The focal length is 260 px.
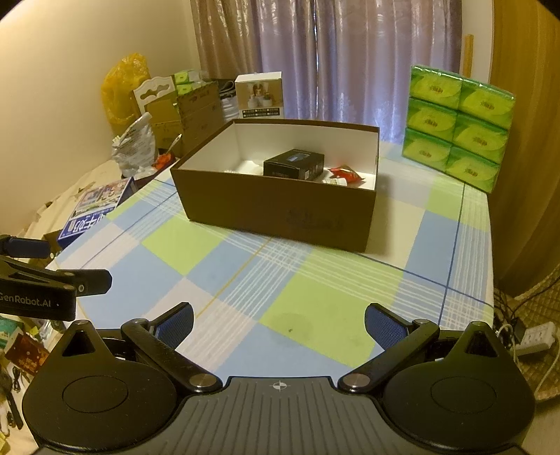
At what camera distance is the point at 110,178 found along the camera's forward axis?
1304mm

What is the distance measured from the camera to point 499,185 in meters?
0.544

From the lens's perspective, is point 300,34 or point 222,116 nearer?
point 300,34

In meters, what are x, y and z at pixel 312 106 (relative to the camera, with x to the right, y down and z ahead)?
(0.215, -0.876, 1.520)

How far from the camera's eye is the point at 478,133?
42.5 centimetres

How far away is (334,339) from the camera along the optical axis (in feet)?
0.999

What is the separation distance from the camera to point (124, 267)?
0.418 meters

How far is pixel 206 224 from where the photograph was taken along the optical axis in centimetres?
48.8

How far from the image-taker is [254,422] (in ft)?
0.143

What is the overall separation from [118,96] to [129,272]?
1.479m

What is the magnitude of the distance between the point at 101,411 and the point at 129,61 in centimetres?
193.8

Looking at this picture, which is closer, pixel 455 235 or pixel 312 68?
pixel 455 235

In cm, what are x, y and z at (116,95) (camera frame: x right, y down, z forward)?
(-102.5, -92.8, 122.1)

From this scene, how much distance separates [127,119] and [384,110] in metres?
1.613

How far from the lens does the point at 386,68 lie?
1.145 metres

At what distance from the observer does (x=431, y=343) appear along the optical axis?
0.075 m

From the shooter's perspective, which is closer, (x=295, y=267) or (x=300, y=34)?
(x=295, y=267)

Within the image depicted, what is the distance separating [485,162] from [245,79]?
66.6 centimetres

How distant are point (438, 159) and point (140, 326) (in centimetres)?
68.0

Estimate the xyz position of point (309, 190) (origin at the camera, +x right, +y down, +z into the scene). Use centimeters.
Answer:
(4.1, -7.0, 35.3)

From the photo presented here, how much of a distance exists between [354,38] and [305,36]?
0.293m

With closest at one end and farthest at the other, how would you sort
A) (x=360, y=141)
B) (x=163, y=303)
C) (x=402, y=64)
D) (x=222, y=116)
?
(x=163, y=303), (x=360, y=141), (x=402, y=64), (x=222, y=116)

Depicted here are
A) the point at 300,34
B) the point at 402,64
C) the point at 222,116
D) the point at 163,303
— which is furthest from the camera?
the point at 222,116
